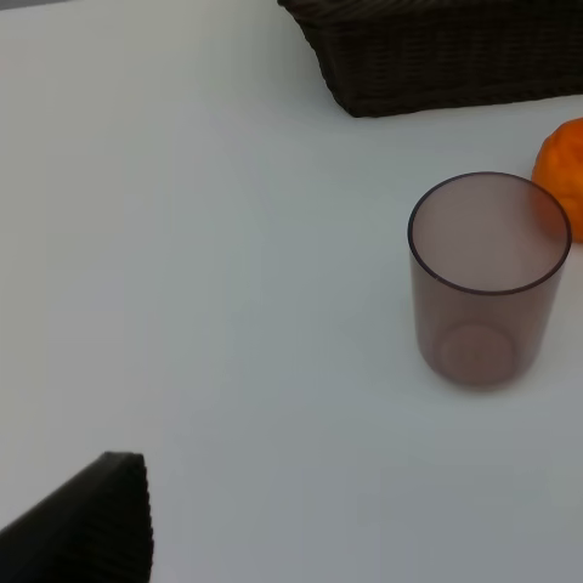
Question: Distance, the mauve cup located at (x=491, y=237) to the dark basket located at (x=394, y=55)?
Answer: About 15.7 centimetres

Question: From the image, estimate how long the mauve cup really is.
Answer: About 10.9 centimetres

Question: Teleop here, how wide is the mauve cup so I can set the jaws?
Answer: About 6.6 centimetres

